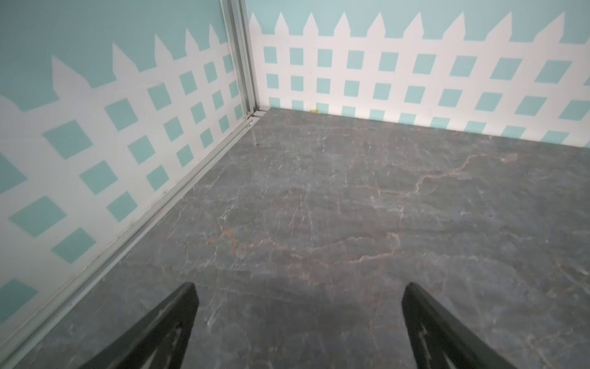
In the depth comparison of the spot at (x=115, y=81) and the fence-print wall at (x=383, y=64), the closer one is the spot at (x=115, y=81).
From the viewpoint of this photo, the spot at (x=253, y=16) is 0.412 metres away.
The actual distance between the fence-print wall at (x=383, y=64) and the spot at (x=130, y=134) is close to 0.429 metres.
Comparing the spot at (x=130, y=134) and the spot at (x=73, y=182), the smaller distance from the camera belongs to the spot at (x=73, y=182).
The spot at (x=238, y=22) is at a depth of 0.409 metres.
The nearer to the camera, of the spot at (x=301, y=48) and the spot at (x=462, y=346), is the spot at (x=462, y=346).
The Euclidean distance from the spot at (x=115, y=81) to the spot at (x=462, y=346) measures 0.367 metres.
